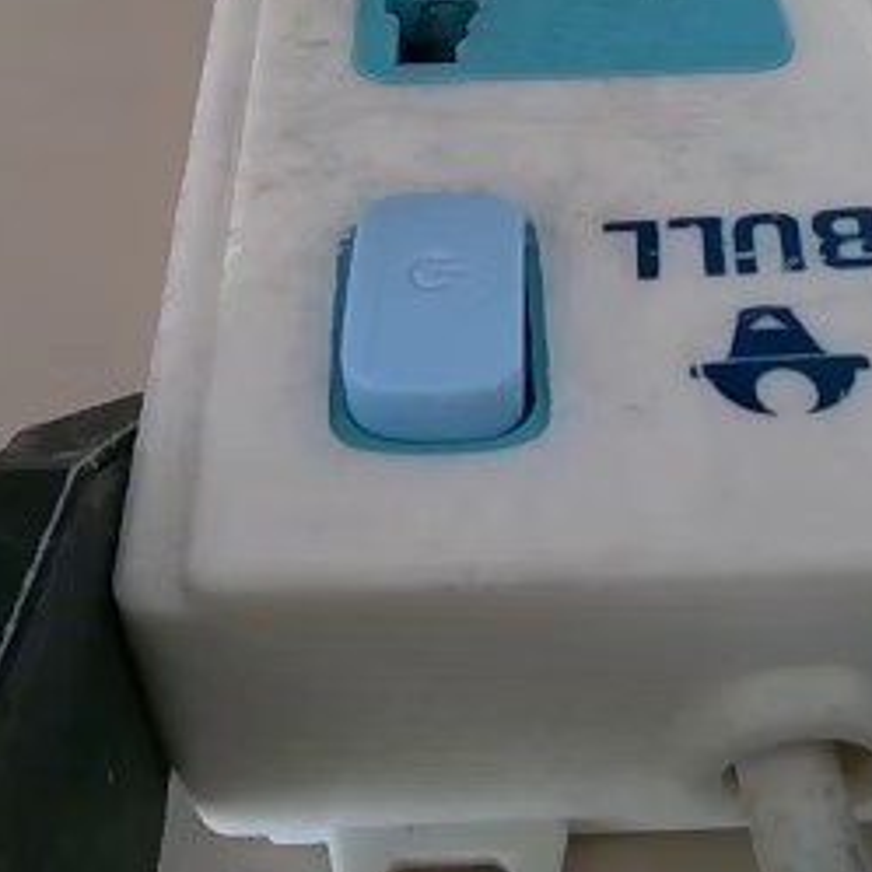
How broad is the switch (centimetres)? 1.1
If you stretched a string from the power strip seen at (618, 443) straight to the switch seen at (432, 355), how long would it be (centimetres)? 1.1
